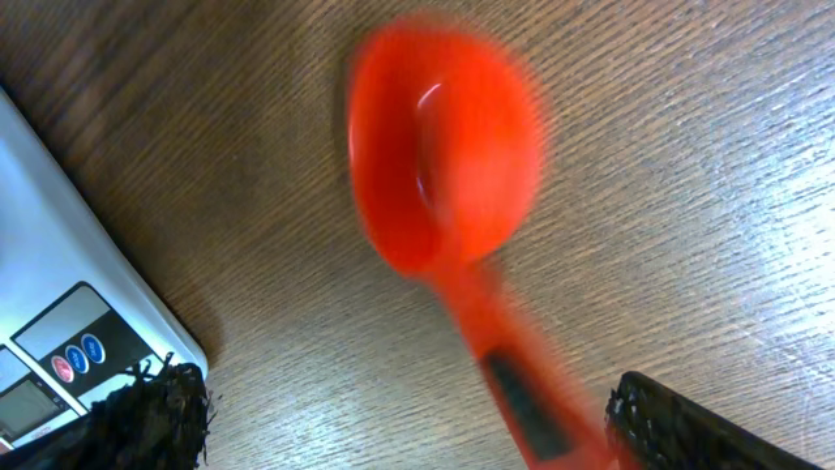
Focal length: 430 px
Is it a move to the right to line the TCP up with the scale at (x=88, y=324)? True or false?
False
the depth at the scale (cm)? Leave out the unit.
17.5
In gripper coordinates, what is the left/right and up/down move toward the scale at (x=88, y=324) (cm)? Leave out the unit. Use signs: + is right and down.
[-13.6, 3.6]
